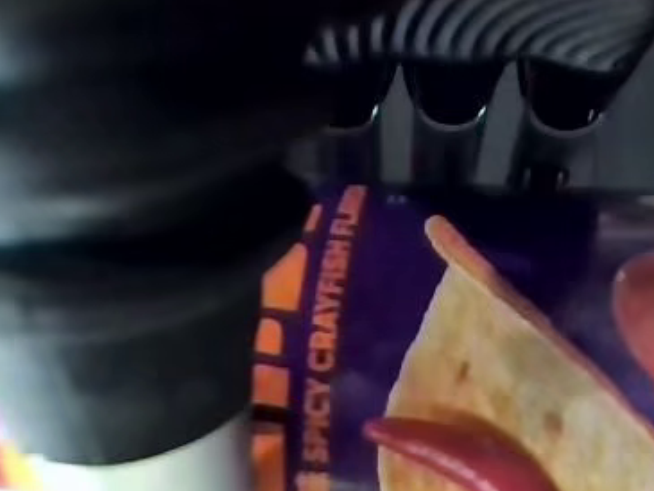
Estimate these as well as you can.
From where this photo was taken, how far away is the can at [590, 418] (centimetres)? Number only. 7.5
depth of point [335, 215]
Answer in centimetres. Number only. 9.1
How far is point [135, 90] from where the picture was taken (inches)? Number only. 1.8
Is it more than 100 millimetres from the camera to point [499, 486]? No
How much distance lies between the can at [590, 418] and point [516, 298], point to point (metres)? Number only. 0.021
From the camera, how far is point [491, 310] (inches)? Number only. 3.2
